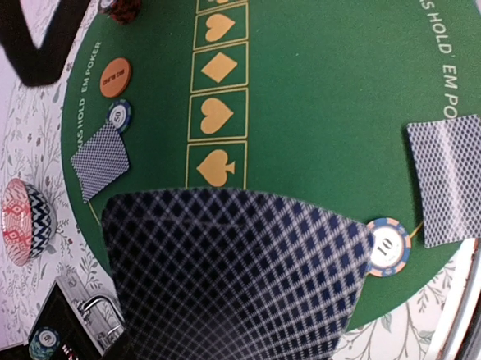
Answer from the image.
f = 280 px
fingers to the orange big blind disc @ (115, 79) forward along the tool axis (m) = 0.25
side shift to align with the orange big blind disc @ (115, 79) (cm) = left by 12
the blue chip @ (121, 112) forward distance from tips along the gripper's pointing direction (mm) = 226
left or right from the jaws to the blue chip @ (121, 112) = left
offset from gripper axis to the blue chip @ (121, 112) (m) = left by 0.10, then up by 0.04
